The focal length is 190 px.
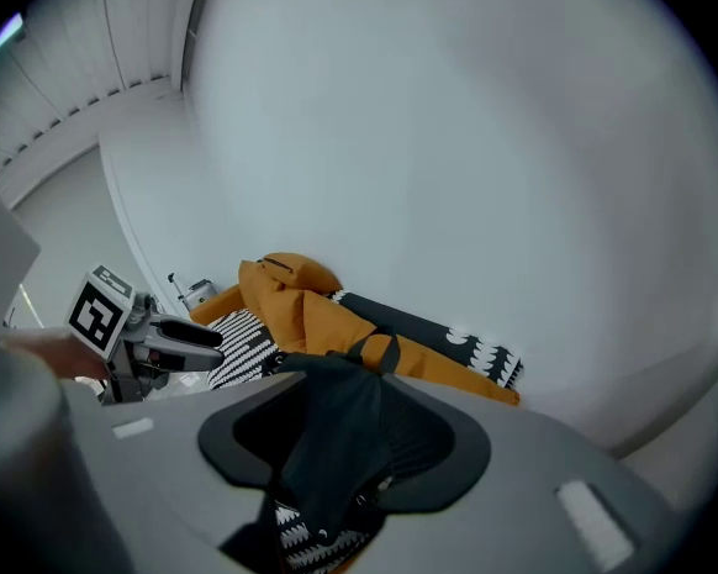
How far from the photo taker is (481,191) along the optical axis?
0.823ft

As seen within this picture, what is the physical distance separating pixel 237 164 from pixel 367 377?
46.31 inches

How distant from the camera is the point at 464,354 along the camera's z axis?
348mm

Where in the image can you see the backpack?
[337,436]

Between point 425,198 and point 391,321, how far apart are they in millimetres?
309

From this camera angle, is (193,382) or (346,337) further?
(193,382)

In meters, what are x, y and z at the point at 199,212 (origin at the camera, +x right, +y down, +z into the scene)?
(-1.679, -0.797, 1.508)

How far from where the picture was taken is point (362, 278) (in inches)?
22.34

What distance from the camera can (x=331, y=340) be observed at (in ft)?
1.427

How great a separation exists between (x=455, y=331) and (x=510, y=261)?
203mm

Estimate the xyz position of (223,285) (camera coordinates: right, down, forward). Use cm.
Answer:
(-157.4, -1.8, 187.0)

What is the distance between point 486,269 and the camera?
30.6 cm

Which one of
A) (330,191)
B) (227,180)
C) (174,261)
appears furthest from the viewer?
(174,261)

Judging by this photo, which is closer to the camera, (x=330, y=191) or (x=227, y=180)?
(x=330, y=191)

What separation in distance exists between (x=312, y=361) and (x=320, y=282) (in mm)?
353

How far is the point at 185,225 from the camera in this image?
1444 millimetres

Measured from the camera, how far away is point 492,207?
25.1 cm

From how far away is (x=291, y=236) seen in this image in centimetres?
74.0
